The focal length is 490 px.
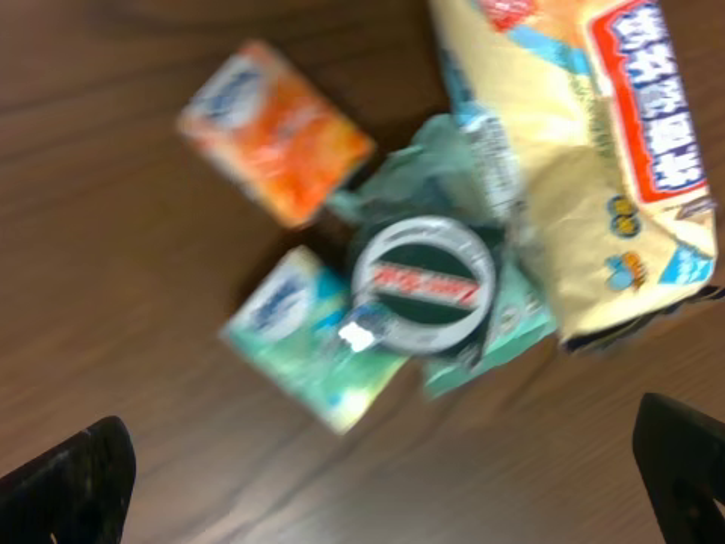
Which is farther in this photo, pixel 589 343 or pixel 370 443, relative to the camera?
pixel 370 443

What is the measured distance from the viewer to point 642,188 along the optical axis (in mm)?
211

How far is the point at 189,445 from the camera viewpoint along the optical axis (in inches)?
9.73

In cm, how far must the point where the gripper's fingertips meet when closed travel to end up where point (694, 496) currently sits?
5.6

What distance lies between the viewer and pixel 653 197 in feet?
0.685

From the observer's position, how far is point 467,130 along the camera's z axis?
245mm

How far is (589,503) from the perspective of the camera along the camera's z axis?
26.7cm

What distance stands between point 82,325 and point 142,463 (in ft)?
0.245

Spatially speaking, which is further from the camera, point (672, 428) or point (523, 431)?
point (523, 431)

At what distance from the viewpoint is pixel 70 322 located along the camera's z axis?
0.241 meters

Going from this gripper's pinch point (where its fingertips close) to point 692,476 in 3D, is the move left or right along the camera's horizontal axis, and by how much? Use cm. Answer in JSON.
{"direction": "right", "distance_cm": 5.2}

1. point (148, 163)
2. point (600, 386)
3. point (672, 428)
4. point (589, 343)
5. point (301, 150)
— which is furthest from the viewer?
point (600, 386)

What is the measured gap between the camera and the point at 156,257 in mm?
245

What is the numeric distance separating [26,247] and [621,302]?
0.274 m

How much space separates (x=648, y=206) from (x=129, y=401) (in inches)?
10.22

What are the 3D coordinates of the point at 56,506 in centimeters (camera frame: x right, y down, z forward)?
(-4.6, 3.5, 7.4)

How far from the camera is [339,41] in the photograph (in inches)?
10.01

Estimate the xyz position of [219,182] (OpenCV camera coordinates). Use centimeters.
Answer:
(-7.2, -4.5, 24.8)

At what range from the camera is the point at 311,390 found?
22.6cm

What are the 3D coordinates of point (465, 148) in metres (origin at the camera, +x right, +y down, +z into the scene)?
(0.051, -0.061, 0.240)

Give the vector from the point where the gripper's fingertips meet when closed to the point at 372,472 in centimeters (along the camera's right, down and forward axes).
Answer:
(0.4, 7.0, 16.1)

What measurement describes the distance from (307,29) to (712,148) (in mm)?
236

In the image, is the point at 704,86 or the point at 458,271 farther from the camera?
the point at 704,86

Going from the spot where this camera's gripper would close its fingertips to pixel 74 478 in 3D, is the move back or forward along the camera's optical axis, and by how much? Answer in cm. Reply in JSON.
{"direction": "back", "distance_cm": 1.7}

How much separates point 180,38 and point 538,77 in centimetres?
17.5

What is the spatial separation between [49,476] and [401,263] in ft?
0.491

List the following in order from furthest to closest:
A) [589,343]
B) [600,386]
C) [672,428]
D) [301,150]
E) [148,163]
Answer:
1. [600,386]
2. [148,163]
3. [301,150]
4. [589,343]
5. [672,428]
